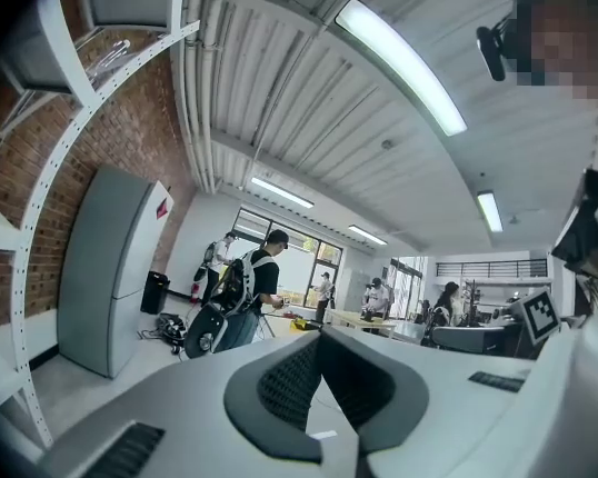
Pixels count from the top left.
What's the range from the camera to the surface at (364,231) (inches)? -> About 137.9 in from the camera.
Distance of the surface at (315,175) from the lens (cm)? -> It's about 273.0 cm away.
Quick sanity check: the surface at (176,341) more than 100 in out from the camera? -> No.
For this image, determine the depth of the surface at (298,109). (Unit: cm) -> Approximately 163.7 cm.
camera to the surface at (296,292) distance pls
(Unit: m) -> 4.494 m or so.
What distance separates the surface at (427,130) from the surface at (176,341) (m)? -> They're about 3.339 m apart.
